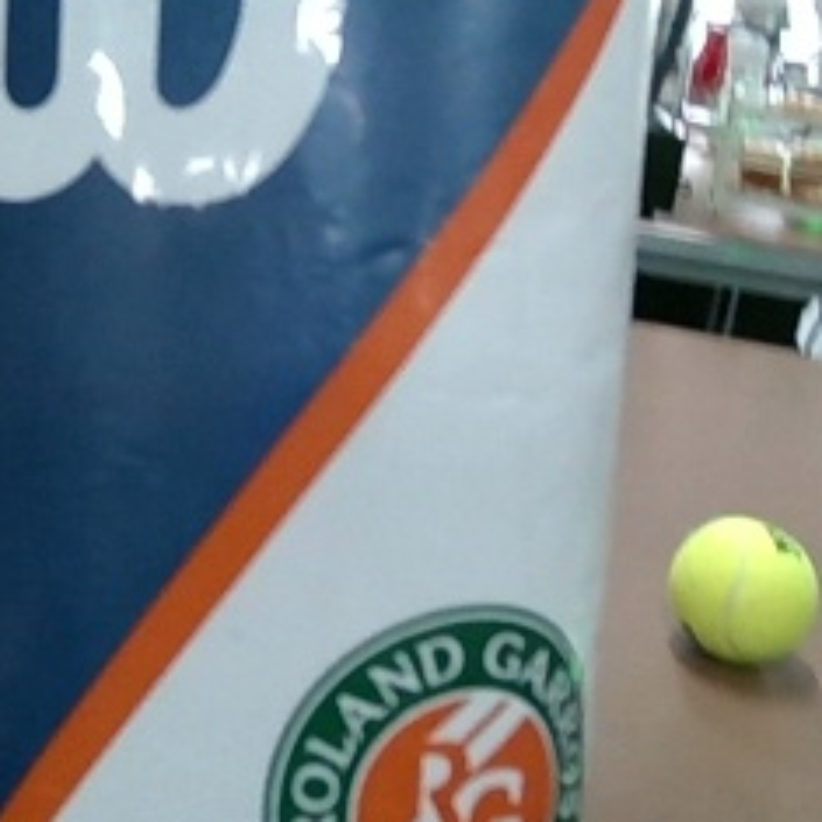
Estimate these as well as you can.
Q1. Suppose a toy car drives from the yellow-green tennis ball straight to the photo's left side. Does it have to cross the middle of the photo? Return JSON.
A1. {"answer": "yes"}

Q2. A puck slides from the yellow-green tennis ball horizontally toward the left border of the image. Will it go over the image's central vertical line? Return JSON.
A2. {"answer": "yes"}

